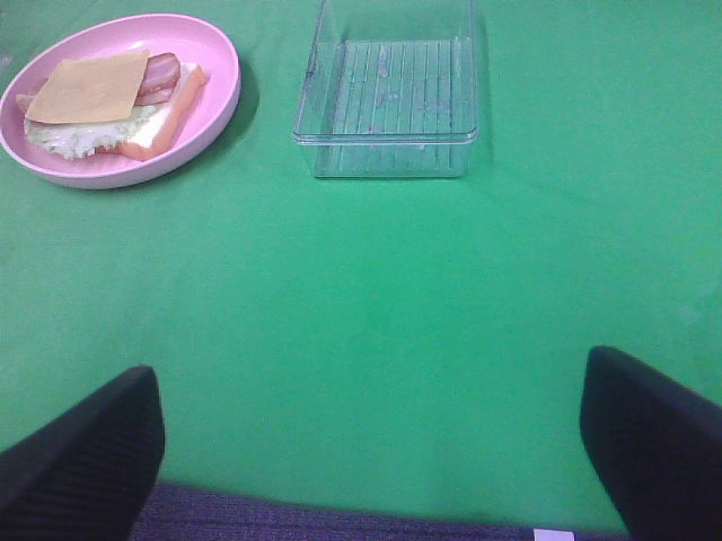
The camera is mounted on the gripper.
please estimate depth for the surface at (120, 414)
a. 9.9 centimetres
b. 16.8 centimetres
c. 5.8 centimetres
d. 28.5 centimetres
a.
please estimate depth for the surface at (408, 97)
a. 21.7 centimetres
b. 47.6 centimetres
b.
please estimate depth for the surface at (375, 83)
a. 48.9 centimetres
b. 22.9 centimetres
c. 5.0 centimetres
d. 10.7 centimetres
a.
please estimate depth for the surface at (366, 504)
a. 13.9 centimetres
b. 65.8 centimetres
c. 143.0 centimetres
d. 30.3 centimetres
d.
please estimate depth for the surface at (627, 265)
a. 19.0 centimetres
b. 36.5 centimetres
b.
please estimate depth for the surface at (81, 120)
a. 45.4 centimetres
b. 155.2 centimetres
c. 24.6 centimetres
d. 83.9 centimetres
a.
